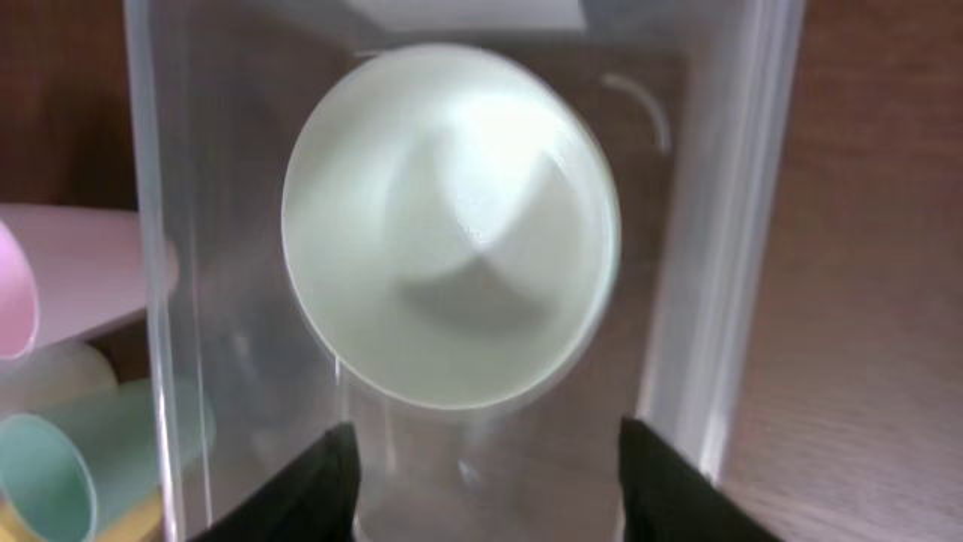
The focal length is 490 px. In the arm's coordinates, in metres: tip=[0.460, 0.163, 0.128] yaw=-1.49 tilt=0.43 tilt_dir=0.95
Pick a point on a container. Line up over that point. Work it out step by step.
Container: pixel (670, 68)
Going straight down, the gripper lands at: (548, 344)
Error right in the picture ≈ 0.033 m
Error up in the picture ≈ 0.098 m
Picture right, in the arm's axes = (cos(yaw), sin(yaw)) = (cos(-1.49), sin(-1.49)) = (0.081, -0.997)
Picture up, in the arm's axes = (-sin(yaw), cos(yaw)) = (0.997, 0.081)
Move = error right × picture right + error up × picture up = 0.033 × (0.081, -0.997) + 0.098 × (0.997, 0.081) = (0.100, -0.025) m
Target = tip + move = (0.460, 0.163) + (0.100, -0.025) = (0.560, 0.138) m
Length of the move = √(0.100² + (-0.025)²) = 0.103 m
Lined up to begin with (within 0.02 m)? 0.103 ≥ 0.02, so no
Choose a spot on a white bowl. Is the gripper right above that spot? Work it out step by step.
White bowl: pixel (449, 211)
Going straight down, the gripper lands at: (548, 344)
Error right in the picture ≈ -0.048 m
Error up in the picture ≈ 0.041 m
Picture right, in the arm's axes = (cos(yaw), sin(yaw)) = (cos(-1.49), sin(-1.49)) = (0.081, -0.997)
Picture up, in the arm's axes = (-sin(yaw), cos(yaw)) = (0.997, 0.081)
Move = error right × picture right + error up × picture up = -0.048 × (0.081, -0.997) + 0.041 × (0.997, 0.081) = (0.037, 0.051) m
Target = tip + move = (0.460, 0.163) + (0.037, 0.051) = (0.497, 0.214) m
Length of the move = √(0.037² + 0.051²) = 0.063 m
Lined up (within 0.02 m)? 0.063 ≥ 0.02, so no
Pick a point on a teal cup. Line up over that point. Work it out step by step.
Teal cup: pixel (78, 446)
Going straight down, the gripper lands at: (548, 344)
Error right in the picture ≈ -0.227 m
Error up in the picture ≈ -0.074 m
Picture right, in the arm's axes = (cos(yaw), sin(yaw)) = (cos(-1.49), sin(-1.49)) = (0.081, -0.997)
Picture up, in the arm's axes = (-sin(yaw), cos(yaw)) = (0.997, 0.081)
Move = error right × picture right + error up × picture up = -0.227 × (0.081, -0.997) + (-0.074) × (0.997, 0.081) = (-0.092, 0.220) m
Target = tip + move = (0.460, 0.163) + (-0.092, 0.220) = (0.368, 0.383) m
Length of the move = √((-0.092)² + 0.220²) = 0.238 m
Lined up to begin with (within 0.02 m)? 0.238 ≥ 0.02, so no
